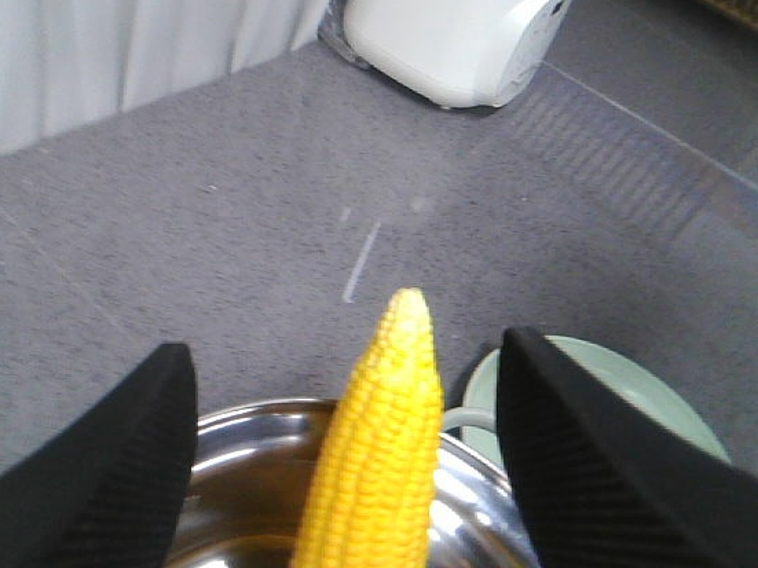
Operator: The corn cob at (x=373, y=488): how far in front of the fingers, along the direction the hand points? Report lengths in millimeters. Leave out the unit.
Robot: 60
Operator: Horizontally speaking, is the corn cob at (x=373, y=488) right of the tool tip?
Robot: yes
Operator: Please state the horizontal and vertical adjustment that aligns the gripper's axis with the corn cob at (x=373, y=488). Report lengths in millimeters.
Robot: right by 10, then down by 83
